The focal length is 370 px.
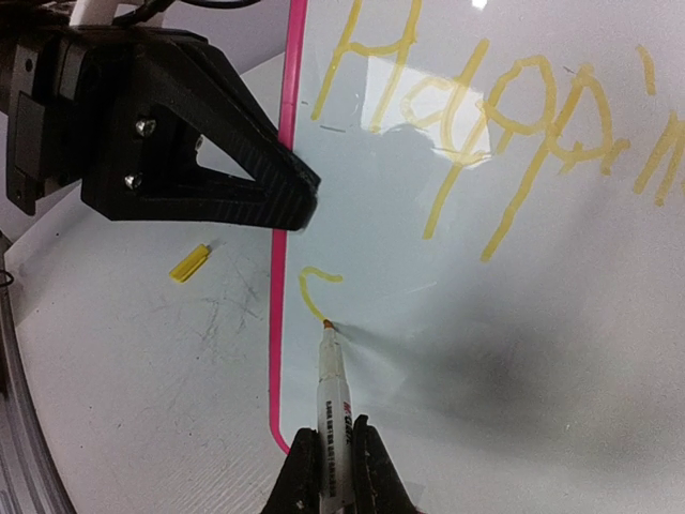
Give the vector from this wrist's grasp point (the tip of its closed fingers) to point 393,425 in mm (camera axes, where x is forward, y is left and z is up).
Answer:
(54, -23, -22)

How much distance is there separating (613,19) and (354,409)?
172mm

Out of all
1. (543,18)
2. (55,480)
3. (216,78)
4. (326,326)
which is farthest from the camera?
(55,480)

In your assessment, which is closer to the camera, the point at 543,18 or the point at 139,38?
the point at 543,18

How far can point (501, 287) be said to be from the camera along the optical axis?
0.353 ft

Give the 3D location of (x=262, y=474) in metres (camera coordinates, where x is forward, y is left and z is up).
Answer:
(0.210, 0.047, -0.143)

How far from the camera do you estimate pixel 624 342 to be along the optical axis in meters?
0.092

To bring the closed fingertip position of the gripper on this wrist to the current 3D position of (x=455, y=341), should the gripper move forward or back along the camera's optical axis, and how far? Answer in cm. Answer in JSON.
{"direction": "forward", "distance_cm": 2.8}

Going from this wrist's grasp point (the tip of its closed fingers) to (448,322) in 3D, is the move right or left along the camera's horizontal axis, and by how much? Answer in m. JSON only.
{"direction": "right", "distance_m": 0.037}

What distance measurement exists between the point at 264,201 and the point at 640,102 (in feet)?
0.398

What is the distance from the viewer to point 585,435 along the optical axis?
107 millimetres

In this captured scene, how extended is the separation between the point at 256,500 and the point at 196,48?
250mm

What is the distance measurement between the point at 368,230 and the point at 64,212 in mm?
492

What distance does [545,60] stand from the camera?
0.260 ft

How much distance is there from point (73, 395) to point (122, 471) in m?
0.092

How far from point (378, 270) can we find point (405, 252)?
0.012 metres

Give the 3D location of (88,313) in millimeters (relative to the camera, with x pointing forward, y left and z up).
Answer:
(307, 244, -56)

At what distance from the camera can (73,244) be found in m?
0.374

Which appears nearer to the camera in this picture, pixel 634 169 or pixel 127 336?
pixel 634 169

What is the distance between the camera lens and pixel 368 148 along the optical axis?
11.2 centimetres

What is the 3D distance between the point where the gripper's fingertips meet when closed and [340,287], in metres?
0.057

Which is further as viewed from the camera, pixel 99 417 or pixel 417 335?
pixel 99 417

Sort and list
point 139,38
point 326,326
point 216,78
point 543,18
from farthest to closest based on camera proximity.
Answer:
point 326,326 > point 216,78 > point 139,38 > point 543,18

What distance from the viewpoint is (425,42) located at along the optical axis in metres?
0.092

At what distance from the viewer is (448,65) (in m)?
0.092

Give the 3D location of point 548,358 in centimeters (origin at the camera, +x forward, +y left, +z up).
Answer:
(10.7, -7.2, -3.4)

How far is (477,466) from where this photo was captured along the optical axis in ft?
0.444
